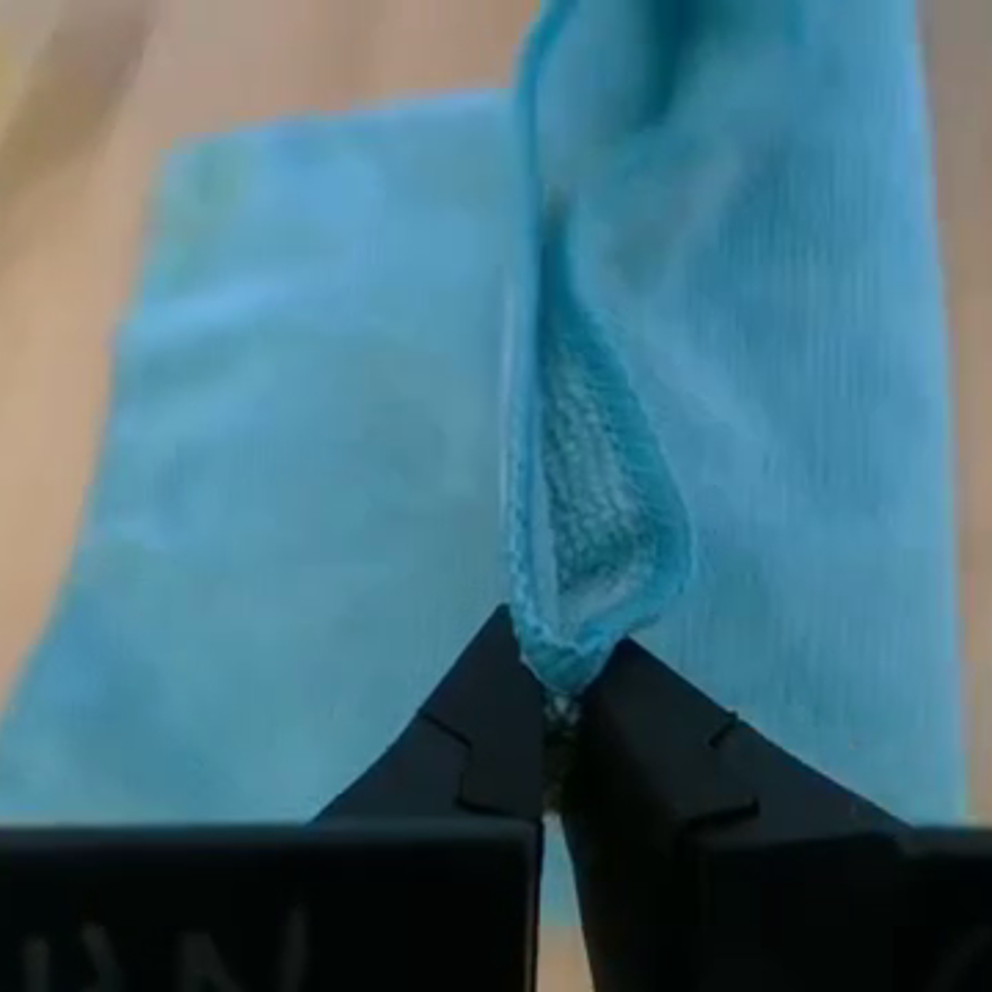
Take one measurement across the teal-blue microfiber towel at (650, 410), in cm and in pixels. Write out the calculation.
Actual size ≈ 19.7 cm
Endpoints: (110, 412), (947, 409)
Apparent size = √((947 - 110)² + (412 - 409)²) = 837 px
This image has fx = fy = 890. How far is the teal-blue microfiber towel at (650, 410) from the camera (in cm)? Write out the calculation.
Distance = focal length · actual size / apparent size = 890 · 19.7 / 837 = 20.9 cm
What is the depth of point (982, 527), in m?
0.162
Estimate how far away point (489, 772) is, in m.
0.066
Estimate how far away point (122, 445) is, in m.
0.231
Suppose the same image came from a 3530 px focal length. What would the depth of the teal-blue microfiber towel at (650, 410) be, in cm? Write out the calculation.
Distance = focal length · actual size / apparent size = 3530 · 19.7 / 837 = 83.1 cm
